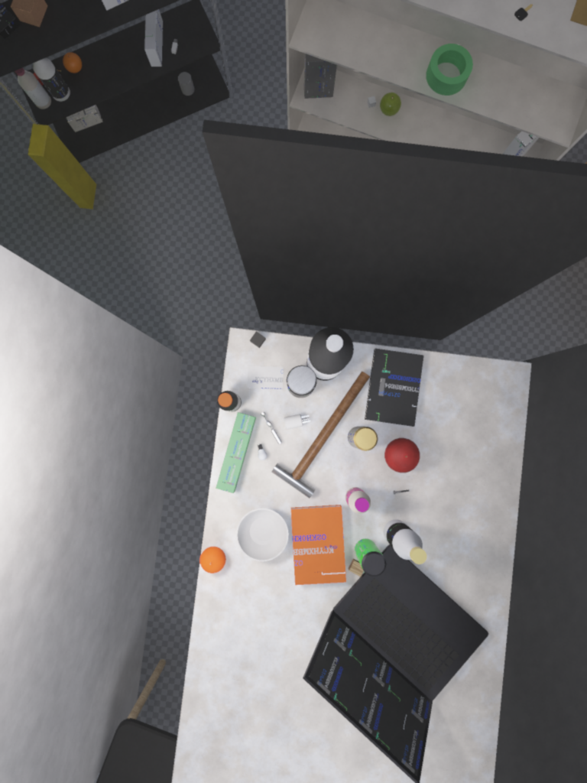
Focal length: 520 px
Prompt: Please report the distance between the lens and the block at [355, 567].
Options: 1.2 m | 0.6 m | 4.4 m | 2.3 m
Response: 1.2 m

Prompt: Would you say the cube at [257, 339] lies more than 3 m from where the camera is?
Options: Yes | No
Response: No

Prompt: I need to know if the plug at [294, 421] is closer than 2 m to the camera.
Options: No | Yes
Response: Yes

